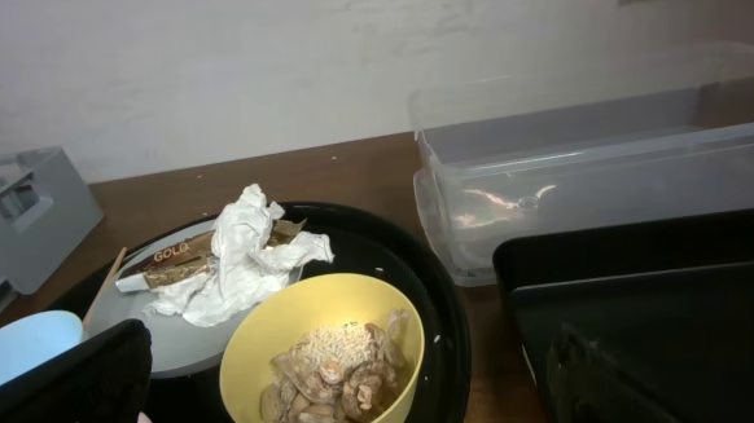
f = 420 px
[request] Distance the end effector must still advance to come level with the tray seen at (638, 295)? (in centimeters)
[reply] approximately 16 cm
[request] I need to know whether the bowl seen at (323, 333) is less than 10 cm from the hand's fingertips. Reply YES or NO.
[reply] NO
[request] What is the lateral distance, with direction, from the gripper tips to the tub seen at (586, 163)? (in centimeters)
[reply] right by 16 cm
[request] How far left or right of the fingertips is the tray seen at (638, 295)? (in centimeters)
[reply] right by 20 cm
